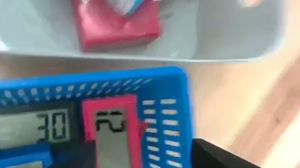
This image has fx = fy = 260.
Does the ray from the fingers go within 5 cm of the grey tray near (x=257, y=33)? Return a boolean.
False

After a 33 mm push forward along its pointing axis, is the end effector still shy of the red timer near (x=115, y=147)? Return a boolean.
True

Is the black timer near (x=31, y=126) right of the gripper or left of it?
Relative to the end effector, the black timer near (x=31, y=126) falls on the left.

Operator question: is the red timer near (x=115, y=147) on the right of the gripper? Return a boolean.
False

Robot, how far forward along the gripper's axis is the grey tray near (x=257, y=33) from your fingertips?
The forward distance from the fingertips along the tool axis to the grey tray near (x=257, y=33) is 6.1 cm.

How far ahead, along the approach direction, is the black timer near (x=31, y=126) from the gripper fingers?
The approach depth from the fingertips to the black timer near (x=31, y=126) is about 5.4 cm.

